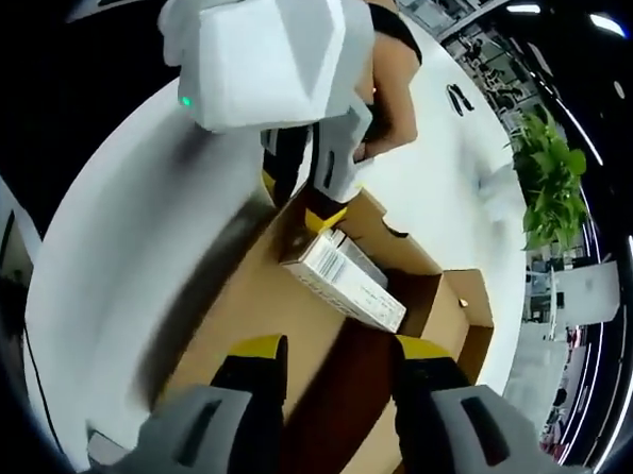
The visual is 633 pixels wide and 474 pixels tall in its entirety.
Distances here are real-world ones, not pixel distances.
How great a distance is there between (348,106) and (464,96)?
939 millimetres

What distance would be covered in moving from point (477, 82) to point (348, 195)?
570.2cm

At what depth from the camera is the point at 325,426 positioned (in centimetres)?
16.1

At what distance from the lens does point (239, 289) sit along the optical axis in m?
0.198

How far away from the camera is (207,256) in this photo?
0.634ft

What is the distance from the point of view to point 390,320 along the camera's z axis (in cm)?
18.6

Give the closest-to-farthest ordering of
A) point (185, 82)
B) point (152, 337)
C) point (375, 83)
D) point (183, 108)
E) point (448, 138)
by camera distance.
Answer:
1. point (185, 82)
2. point (375, 83)
3. point (152, 337)
4. point (183, 108)
5. point (448, 138)

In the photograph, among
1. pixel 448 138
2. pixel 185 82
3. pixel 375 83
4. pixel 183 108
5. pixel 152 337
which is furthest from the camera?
pixel 448 138

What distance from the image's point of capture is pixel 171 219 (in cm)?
18.3

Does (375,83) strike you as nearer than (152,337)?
Yes

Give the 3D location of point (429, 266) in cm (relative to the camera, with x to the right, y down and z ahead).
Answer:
(10.8, 2.8, 19.5)

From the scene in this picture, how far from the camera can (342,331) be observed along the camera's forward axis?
23.5cm

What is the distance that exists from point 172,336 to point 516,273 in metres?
0.944

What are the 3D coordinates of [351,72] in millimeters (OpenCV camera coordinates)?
(13, -64, 70)

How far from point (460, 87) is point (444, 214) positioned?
836 mm

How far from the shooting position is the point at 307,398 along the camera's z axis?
199mm

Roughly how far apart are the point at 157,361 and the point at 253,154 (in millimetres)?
239

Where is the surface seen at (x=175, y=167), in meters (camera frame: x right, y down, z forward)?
(-0.146, -0.071, 0.190)

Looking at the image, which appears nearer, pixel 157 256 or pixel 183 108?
pixel 157 256

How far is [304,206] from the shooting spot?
0.180 m

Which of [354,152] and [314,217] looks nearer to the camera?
[354,152]

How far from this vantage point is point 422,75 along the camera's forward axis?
0.504m

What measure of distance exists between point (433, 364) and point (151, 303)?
0.717 feet
